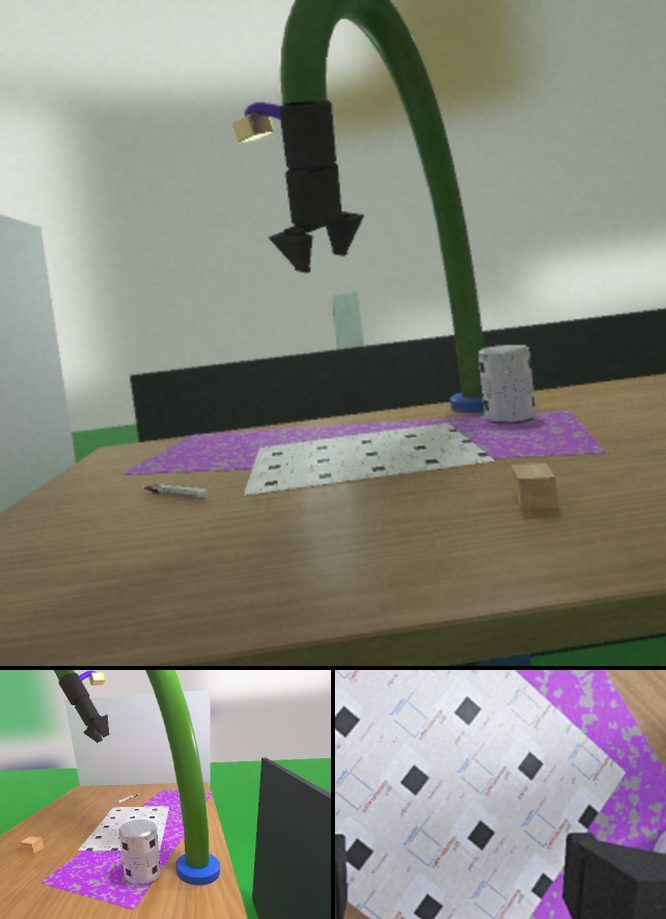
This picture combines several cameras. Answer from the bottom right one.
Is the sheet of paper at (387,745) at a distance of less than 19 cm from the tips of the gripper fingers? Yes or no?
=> no
